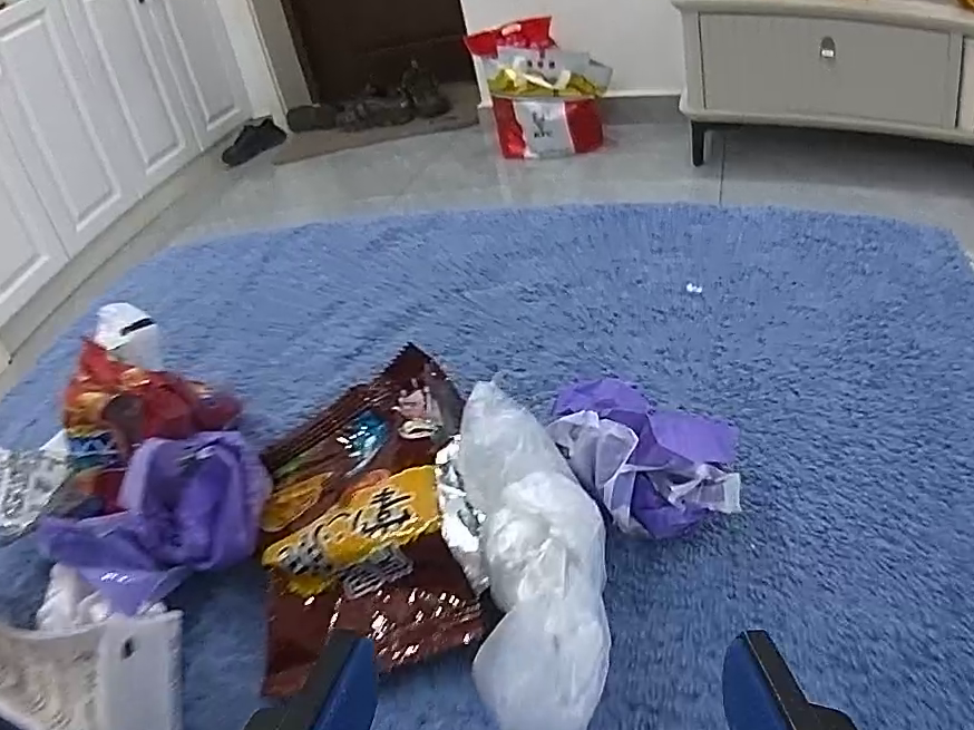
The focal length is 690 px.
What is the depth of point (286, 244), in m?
0.394
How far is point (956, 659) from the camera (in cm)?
16.0
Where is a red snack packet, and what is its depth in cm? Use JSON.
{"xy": [117, 406], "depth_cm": 20.2}
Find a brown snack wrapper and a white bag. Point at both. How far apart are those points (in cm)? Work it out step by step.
Brown snack wrapper: at (358, 556), depth ≈ 18.9 cm
White bag: at (544, 662), depth ≈ 14.8 cm
Difference across the image ≈ 5.6 cm
Depth difference = 18.9 − 14.8 = 4.1 cm
Distance = √(difference across the image² + depth difference²) = √(5.6² + 4.1²) = 6.9 cm
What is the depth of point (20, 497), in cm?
23.0
